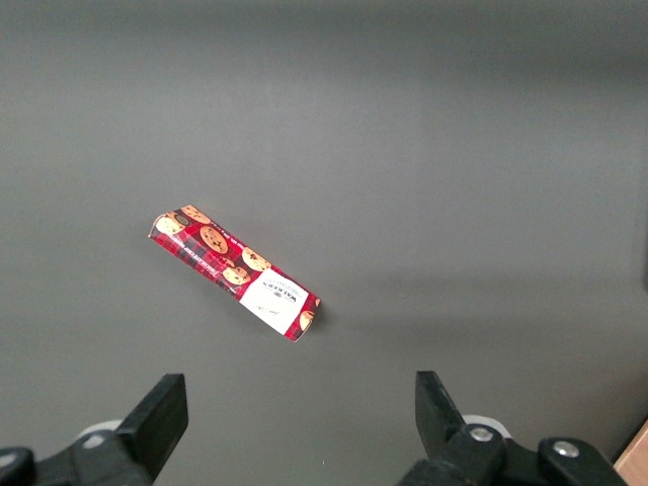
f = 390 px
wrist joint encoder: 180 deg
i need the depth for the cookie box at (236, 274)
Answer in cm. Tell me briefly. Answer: Somewhere near 49.4 centimeters.
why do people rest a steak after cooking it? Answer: Resting helps the meat hold on to its juices when it's cut.
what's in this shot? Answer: A red plaid package with cookie pictures and a white label lies on a plain grey surface, with two black gripper fingers at the bottom edge.
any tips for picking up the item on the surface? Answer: Grip gently across its narrow side.
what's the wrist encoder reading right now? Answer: The wrist encoder reads 180 degrees.
